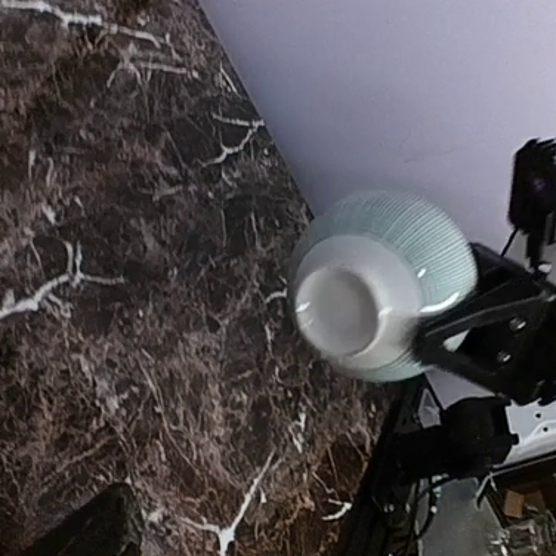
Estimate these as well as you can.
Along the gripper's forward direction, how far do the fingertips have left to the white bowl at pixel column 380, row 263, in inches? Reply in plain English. Along where the gripper points, the separation between its tips and the white bowl at pixel column 380, row 263 is 6 inches.
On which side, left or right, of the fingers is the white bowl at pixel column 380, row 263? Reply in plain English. Relative to the end effector, the white bowl at pixel column 380, row 263 falls on the right.
